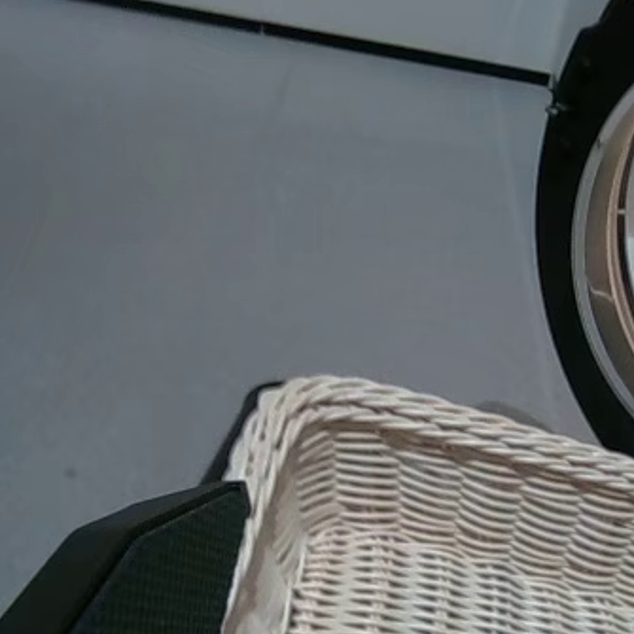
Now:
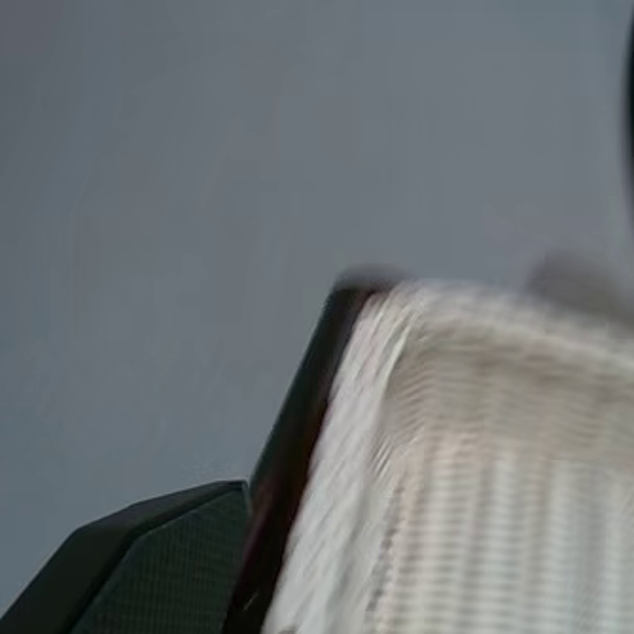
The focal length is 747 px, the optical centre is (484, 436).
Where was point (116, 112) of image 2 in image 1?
[67, 273]
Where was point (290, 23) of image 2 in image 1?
[244, 203]
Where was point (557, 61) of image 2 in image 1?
[491, 241]
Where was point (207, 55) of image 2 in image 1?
[162, 228]
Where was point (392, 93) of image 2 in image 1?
[337, 264]
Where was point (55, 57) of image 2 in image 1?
[15, 225]
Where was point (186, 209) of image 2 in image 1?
[127, 360]
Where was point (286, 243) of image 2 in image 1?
[225, 393]
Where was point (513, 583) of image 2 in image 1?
out of view
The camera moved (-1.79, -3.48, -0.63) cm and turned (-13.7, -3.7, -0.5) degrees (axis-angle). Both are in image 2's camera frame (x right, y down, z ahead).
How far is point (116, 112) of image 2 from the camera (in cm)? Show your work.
Same point in image 1: (67, 273)
Lens distortion: too large to triangulate
Depth by eye ≈ 91.1 cm
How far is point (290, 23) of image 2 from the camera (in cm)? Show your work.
Same point in image 1: (244, 203)
Lens distortion: too large to triangulate
Depth by eye ≈ 108.4 cm
